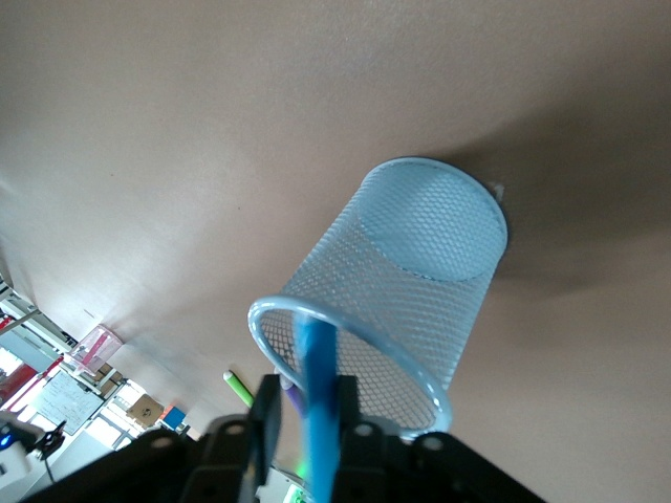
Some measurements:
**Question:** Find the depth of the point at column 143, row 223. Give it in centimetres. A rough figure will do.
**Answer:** 41

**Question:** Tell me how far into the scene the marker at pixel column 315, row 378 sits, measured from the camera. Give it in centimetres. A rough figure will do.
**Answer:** 14

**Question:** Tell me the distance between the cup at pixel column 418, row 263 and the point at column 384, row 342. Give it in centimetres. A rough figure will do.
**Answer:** 4

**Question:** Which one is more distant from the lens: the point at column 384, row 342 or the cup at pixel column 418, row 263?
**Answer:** cup at pixel column 418, row 263

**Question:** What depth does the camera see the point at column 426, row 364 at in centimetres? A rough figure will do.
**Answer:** 13

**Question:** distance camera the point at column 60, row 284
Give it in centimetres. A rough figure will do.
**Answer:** 91

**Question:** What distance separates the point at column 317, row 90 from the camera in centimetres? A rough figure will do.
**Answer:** 19

